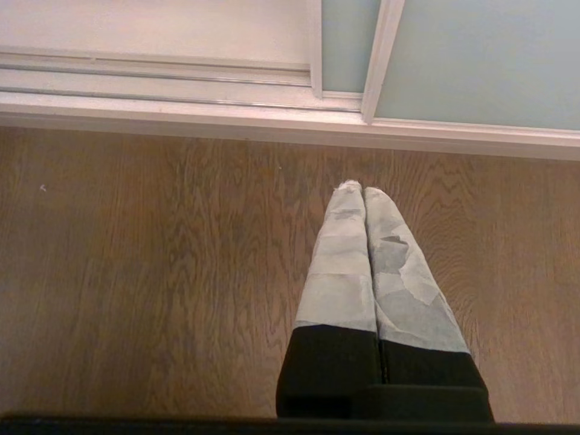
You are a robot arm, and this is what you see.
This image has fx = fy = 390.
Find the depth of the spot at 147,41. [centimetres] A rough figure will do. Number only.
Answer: 67
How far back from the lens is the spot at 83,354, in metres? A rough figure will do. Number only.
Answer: 0.65
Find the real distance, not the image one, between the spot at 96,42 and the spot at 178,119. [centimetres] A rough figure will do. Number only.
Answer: 19
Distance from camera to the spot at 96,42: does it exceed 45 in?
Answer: No
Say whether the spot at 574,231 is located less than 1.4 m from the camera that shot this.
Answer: Yes
